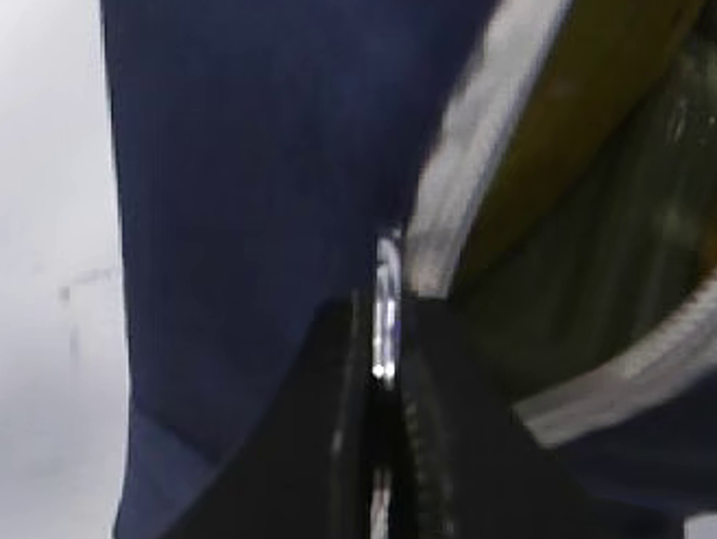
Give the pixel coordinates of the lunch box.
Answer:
[661, 169]

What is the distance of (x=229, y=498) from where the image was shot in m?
0.08

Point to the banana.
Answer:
[615,40]

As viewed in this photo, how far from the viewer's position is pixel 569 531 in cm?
7.6

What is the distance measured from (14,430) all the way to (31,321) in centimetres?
3.7

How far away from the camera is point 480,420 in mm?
92

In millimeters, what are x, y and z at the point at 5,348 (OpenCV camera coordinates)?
(-112, 24, 350)

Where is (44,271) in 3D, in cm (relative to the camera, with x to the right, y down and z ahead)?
(-10.5, 0.0, 36.4)

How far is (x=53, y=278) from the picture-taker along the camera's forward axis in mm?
362

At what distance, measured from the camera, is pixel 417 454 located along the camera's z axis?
3.48 inches

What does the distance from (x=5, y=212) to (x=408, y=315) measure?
0.30 metres

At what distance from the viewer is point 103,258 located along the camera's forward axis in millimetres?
363

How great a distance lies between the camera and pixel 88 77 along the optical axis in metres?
0.41

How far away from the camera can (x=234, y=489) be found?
0.08m

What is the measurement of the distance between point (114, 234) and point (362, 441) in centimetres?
29.0
